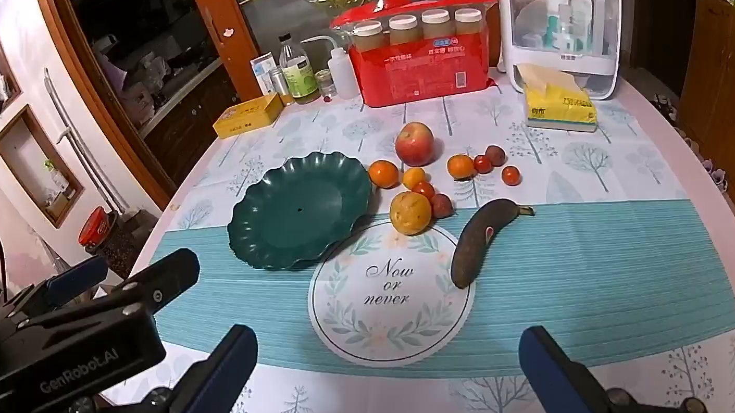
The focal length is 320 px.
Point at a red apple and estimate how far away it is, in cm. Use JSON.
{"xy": [414, 143], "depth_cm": 47.3}
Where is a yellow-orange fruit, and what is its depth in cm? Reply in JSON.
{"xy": [411, 213], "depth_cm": 39.0}
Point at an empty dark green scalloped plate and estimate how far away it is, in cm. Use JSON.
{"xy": [261, 236], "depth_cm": 47.2}
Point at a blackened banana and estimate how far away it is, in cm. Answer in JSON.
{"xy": [477, 241], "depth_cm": 36.0}
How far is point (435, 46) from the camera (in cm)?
54.4
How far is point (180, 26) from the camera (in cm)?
158.2
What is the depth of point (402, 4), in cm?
50.1
